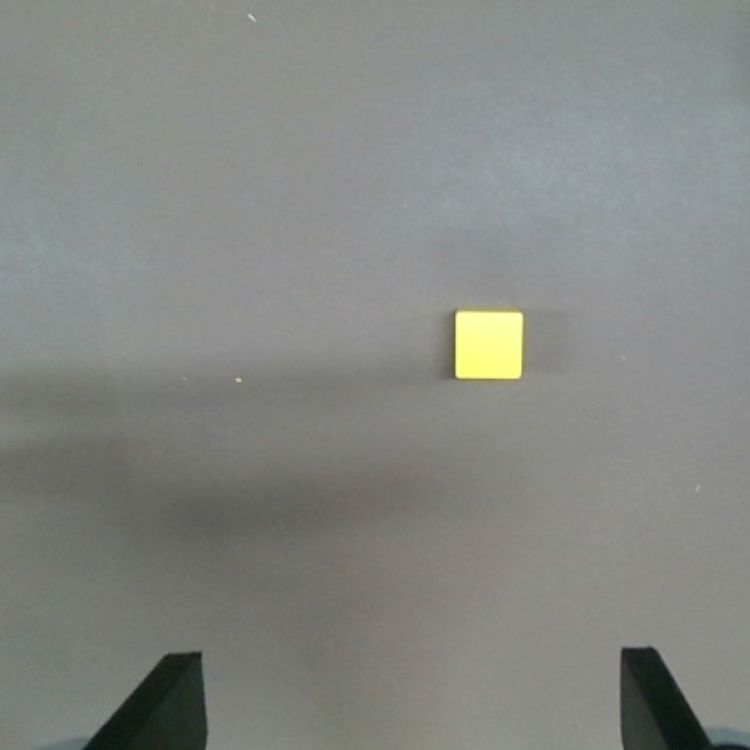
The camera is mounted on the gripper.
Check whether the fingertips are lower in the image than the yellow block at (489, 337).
yes
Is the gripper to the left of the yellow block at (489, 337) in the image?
yes
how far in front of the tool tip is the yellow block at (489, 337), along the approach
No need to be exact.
0.37 meters
